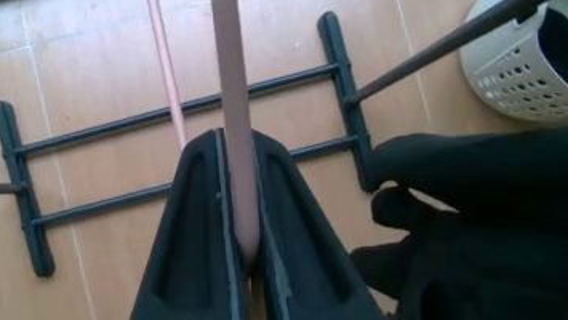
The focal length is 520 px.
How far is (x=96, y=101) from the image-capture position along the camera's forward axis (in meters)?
1.10

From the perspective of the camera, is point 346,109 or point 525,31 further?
point 346,109

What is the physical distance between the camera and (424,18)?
1.22 metres

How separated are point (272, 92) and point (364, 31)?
0.24 metres

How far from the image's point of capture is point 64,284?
1076mm

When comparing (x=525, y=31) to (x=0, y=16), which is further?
(x=0, y=16)

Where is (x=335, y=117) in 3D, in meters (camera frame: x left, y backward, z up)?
(-0.108, -1.177, 0.093)

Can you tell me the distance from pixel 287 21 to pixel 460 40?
0.59 m

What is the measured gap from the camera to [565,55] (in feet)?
3.94

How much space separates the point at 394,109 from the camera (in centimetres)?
120.0

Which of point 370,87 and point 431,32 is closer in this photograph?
point 370,87

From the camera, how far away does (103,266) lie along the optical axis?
109.1 cm

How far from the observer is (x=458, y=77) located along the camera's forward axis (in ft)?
4.02

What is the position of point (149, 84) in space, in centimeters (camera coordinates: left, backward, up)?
(29.5, -112.2, 16.9)

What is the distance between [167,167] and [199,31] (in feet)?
1.01

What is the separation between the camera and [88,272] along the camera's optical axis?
1.08 meters

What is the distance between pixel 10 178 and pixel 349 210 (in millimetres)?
739

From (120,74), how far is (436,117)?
69.9 centimetres

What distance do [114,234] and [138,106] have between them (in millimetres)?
287

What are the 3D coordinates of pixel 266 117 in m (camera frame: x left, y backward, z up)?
(0.041, -1.158, 0.094)

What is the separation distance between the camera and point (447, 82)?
4.008 ft
